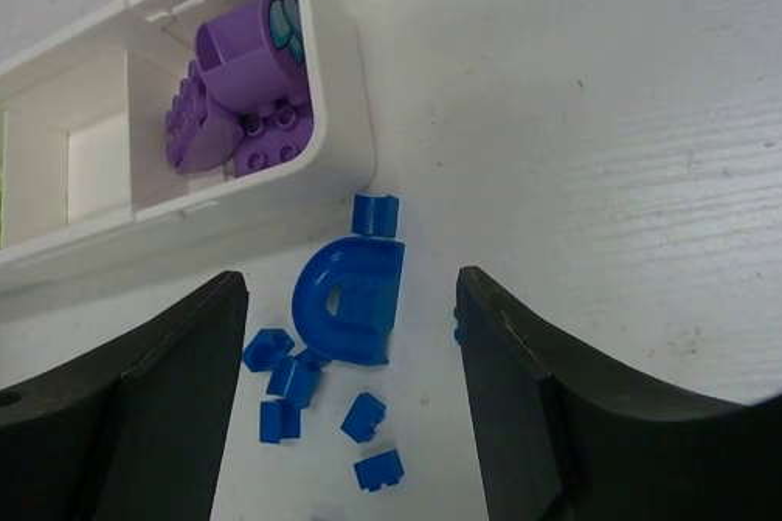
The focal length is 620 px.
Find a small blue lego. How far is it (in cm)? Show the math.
Location: (366, 411)
Edge pixels: (352, 440), (374, 399)
Size in pixels = sqrt((374 - 352)^2 + (440 - 399)^2) = 47 px
Real size ≈ 1.8 cm
Depth = focal length * real size / size in pixels = 620 * 1.8 / 47 = 23.7 cm
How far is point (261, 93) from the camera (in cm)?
23.4
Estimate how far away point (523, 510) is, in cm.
8.6
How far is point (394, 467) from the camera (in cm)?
22.4
